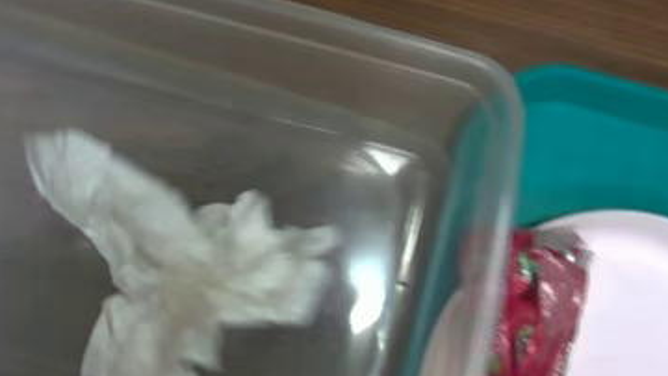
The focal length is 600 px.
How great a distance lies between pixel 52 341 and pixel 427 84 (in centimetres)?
20.5

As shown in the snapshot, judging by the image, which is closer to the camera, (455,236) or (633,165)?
(455,236)

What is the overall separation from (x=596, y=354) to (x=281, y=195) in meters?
0.173

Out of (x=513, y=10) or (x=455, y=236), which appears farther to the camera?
(x=513, y=10)

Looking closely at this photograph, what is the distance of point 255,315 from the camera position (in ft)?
0.878

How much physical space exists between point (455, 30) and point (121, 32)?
161 millimetres

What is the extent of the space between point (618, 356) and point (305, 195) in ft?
0.569

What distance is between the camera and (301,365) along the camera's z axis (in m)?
0.278

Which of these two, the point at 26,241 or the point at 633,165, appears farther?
the point at 633,165

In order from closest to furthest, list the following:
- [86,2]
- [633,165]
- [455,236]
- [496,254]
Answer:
1. [496,254]
2. [86,2]
3. [455,236]
4. [633,165]

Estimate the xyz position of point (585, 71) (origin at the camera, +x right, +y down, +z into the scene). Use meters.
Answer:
(0.123, -0.057, 0.297)

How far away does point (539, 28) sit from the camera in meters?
0.317

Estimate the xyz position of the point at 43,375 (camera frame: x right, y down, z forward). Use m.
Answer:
(-0.134, 0.087, 0.274)

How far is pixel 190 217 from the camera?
0.265 meters

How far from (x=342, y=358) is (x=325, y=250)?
52 millimetres

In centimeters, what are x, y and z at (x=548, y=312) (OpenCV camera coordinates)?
(9.2, 5.3, 25.2)

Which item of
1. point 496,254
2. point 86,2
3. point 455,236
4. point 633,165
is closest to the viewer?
point 496,254

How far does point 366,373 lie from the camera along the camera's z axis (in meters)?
0.279

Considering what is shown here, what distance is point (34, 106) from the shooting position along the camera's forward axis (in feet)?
0.957

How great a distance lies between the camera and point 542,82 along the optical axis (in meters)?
0.298

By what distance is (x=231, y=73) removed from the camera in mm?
282

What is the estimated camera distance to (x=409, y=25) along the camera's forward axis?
31.4 cm

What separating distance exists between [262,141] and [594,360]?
194 millimetres
